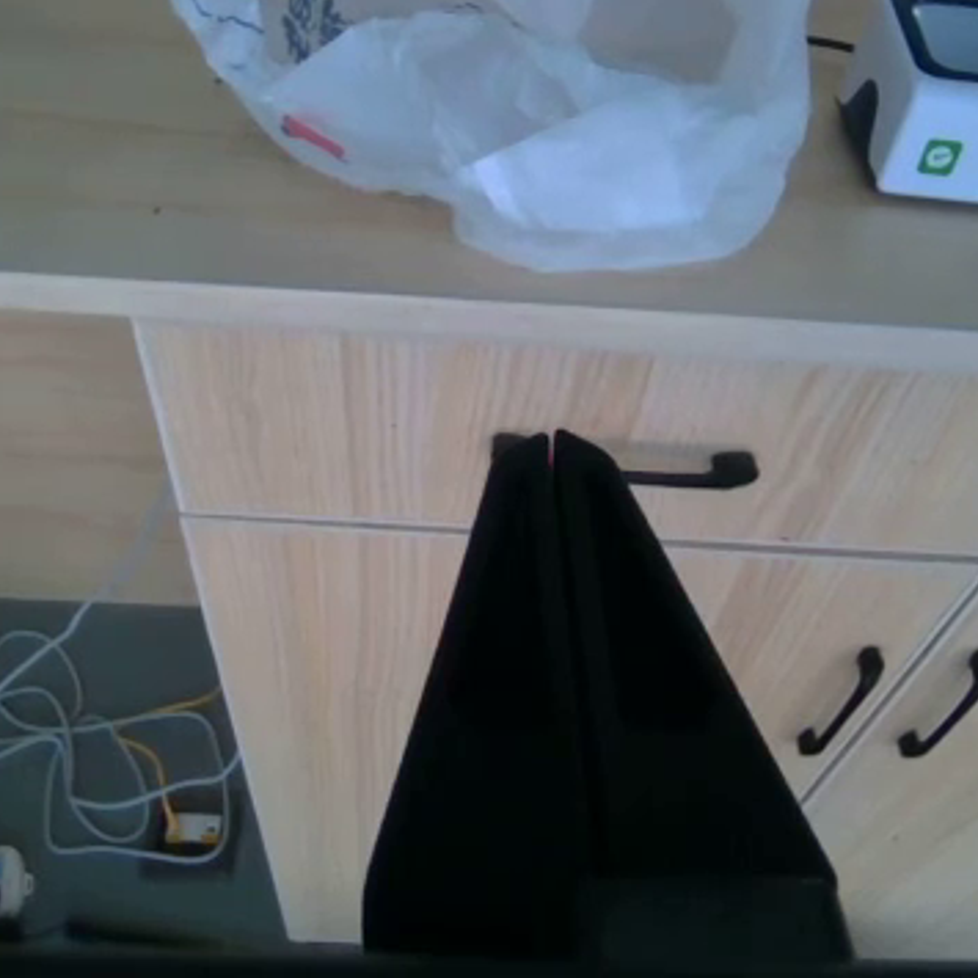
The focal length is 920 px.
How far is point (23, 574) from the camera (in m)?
1.271
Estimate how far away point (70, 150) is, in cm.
42.8
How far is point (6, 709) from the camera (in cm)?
120.7
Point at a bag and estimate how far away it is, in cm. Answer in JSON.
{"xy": [577, 108], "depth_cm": 29.5}
